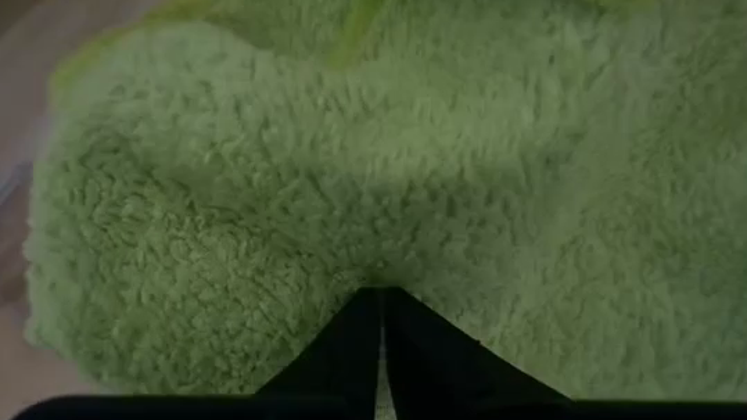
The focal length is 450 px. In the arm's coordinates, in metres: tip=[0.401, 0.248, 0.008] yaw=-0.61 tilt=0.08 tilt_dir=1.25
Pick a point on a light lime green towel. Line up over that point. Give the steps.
Light lime green towel: at (315, 191)
Going straight down, the gripper lands at: (387, 309)
Gap right in the image: about -0.018 m
Gap up in the image: about 0.030 m
Image right, in the arm's axes = (cos(yaw), sin(yaw)) = (cos(-0.61), sin(-0.61)) = (0.820, -0.573)
Image up, in the arm's axes = (-sin(yaw), cos(yaw)) = (0.573, 0.820)
Move = gap right * image right + gap up * image up = -0.018 * (0.820, -0.573) + 0.030 * (0.573, 0.820) = (0.002, 0.035) m
New position = tip + move = (0.401, 0.248) + (0.002, 0.035) = (0.403, 0.283) m
Length of the move = sqrt(0.002^2 + 0.035^2) = 0.035 m
Lined up to begin with (within 0.02 m)? 0.035 >= 0.02, so no
